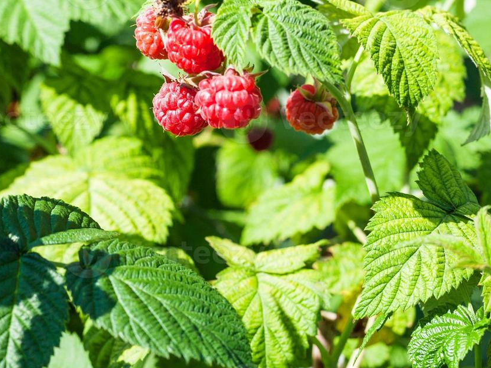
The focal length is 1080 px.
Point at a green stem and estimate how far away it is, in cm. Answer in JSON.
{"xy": [357, 140], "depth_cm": 34.6}
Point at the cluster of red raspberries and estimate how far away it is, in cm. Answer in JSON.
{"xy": [208, 79], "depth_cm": 32.6}
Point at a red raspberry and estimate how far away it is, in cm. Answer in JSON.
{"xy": [230, 100], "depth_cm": 31.0}
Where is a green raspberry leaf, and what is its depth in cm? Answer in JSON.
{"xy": [106, 186], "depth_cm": 43.0}
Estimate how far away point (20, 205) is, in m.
0.334
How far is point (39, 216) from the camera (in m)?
0.328
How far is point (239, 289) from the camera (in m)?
0.371
